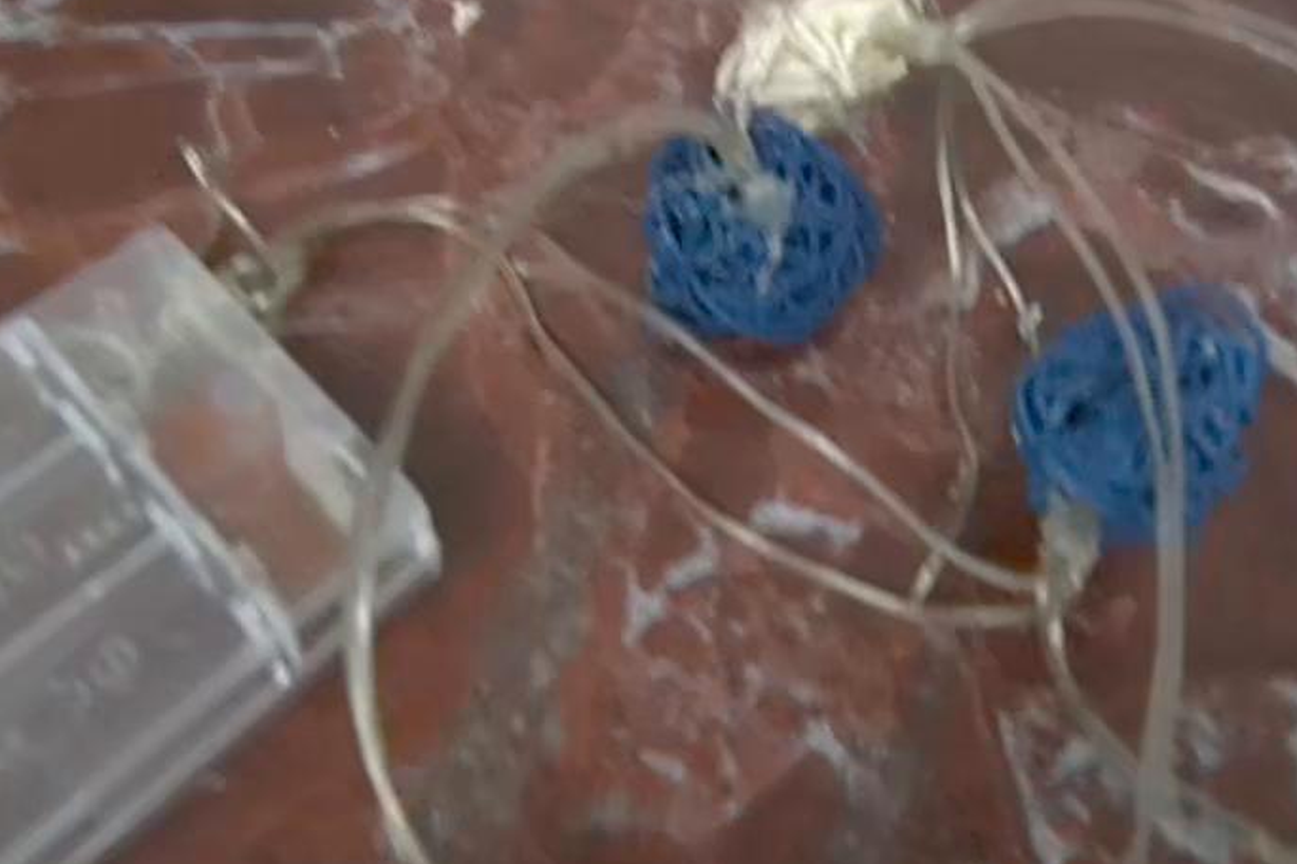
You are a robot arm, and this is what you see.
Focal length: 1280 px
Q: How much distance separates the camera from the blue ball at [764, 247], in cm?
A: 16.9 cm
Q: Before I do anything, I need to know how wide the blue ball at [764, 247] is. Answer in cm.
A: 3.2 cm
